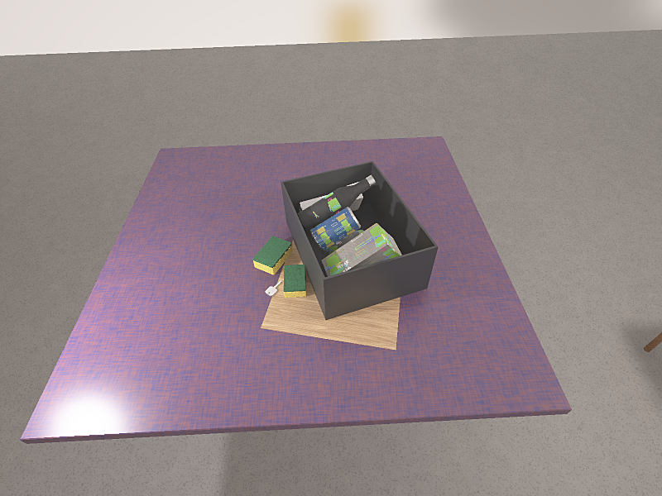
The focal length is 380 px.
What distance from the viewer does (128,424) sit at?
828mm

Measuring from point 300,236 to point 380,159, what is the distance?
0.634 meters

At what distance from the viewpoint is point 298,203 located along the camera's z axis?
1210 mm

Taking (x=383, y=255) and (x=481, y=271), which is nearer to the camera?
(x=383, y=255)

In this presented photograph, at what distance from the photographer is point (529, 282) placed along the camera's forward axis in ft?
7.107

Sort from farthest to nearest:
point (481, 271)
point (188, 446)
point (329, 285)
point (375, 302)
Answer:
point (188, 446)
point (481, 271)
point (375, 302)
point (329, 285)

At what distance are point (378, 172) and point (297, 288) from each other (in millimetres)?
435

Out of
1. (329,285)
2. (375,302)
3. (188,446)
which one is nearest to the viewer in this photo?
(329,285)

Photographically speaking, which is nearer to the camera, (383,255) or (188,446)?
(383,255)

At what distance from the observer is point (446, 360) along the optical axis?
0.914 meters

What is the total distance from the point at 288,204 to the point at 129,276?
1.685 feet

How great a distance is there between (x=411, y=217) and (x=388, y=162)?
20.79 inches

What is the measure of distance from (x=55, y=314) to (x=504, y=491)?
7.674 feet

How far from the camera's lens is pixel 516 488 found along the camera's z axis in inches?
58.17

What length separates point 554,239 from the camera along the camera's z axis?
7.856 ft

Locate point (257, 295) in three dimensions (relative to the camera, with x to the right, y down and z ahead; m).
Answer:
(-0.204, 0.133, 1.059)

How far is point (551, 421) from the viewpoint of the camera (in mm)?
1647

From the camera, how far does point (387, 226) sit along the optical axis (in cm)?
120.9

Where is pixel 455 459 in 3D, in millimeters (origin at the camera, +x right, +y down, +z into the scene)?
(509, 864, 1553)

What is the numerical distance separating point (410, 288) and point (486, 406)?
33.3 centimetres

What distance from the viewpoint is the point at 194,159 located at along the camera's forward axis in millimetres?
1534

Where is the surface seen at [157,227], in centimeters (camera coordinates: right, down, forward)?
(-57.5, -6.7, 125.9)
